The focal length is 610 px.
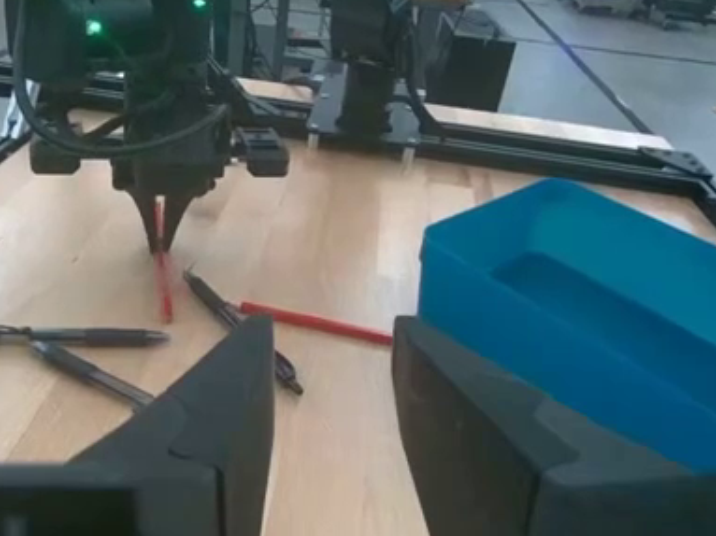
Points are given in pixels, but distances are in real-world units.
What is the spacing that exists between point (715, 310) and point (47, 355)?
0.469m

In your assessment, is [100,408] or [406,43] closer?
[100,408]

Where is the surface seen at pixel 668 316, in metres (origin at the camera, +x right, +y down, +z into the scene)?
(0.236, 0.037, 0.504)

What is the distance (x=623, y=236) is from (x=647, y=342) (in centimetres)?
8.5

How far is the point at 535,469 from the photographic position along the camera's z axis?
2.53 inches

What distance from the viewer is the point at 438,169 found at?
69.3cm

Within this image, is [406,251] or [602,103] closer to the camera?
[406,251]

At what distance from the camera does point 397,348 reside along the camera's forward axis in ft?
0.339

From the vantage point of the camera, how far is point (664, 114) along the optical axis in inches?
148.65

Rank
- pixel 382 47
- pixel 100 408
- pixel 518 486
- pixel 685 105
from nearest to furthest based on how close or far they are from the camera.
pixel 518 486
pixel 100 408
pixel 382 47
pixel 685 105

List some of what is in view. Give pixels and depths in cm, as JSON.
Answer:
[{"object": "tray", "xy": [647, 324], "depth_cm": 49.8}]

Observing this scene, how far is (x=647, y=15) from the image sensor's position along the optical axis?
17.454ft

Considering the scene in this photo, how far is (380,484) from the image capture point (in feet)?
1.095

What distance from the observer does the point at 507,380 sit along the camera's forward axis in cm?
8.5

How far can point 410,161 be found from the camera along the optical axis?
681mm

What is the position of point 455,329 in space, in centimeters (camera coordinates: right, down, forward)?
(6.5, 4.2, 43.3)

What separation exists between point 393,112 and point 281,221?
24.9cm

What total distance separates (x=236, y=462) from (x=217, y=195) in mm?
518
